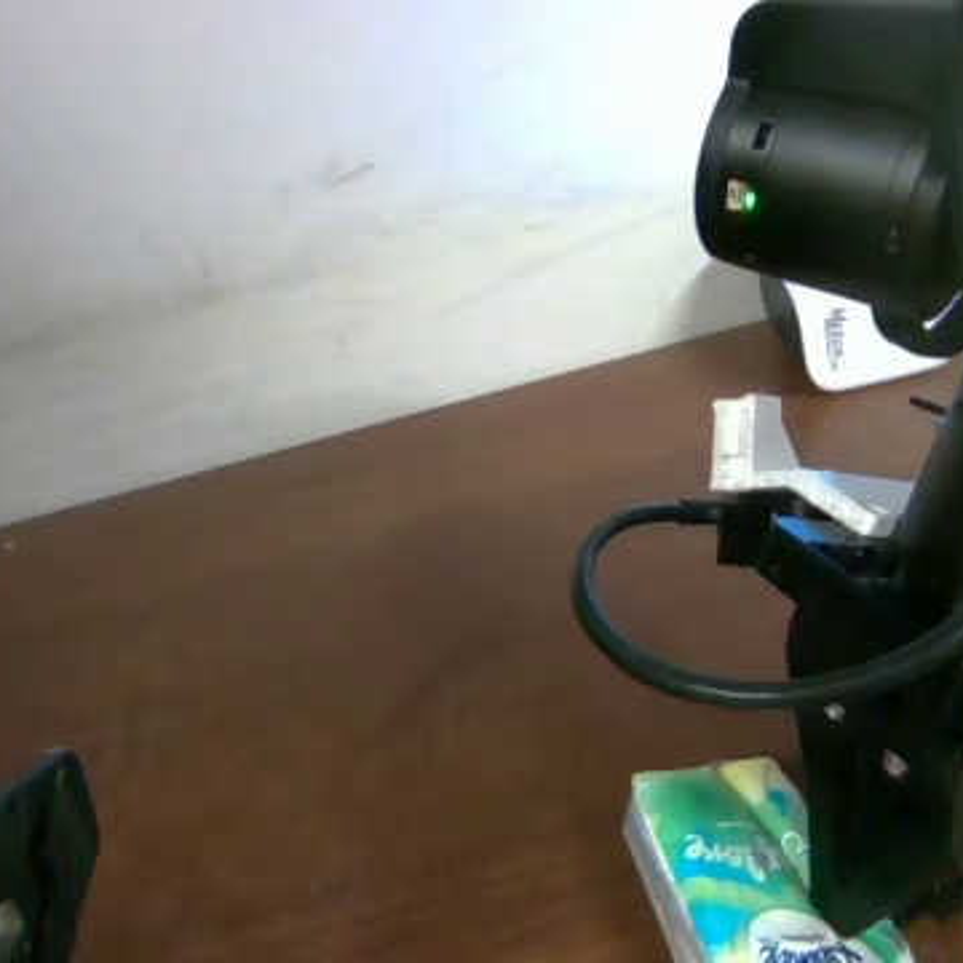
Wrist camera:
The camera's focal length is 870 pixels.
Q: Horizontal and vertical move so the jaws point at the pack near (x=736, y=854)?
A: 6.0 cm to the right, 12.7 cm down
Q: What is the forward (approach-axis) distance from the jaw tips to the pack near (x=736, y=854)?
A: around 10.1 cm
